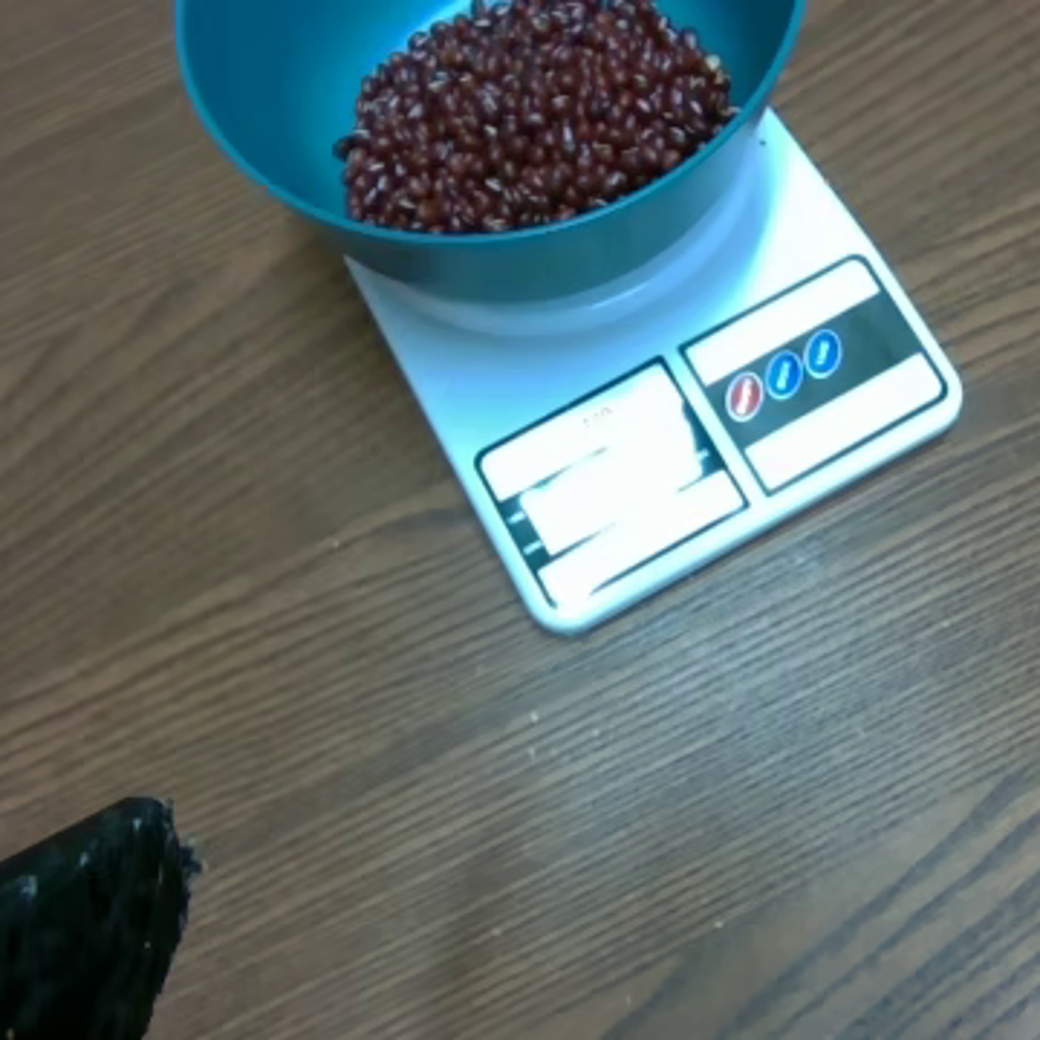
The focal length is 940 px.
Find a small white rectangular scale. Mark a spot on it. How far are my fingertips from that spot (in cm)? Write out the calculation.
Where the fingertips would meet: pixel (633, 854), depth: about 9.5 cm
Small white rectangular scale: pixel (660, 405), depth: about 29.3 cm
Ahead = object depth - fingertip depth = 29.3 - 9.5 = 19.8 cm
Right of the fingertips: about 0.6 cm
Down from the fingertips: about -7.0 cm
Total distance = sqrt(ahead^2 + right^2 + down^2) = sqrt(19.8^2 + 0.6^2 + (-7.0)^2) = 21.0 cm
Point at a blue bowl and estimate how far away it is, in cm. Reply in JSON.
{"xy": [281, 56], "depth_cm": 28.1}
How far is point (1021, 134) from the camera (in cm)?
33.8
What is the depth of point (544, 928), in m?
0.268
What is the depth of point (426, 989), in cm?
26.5
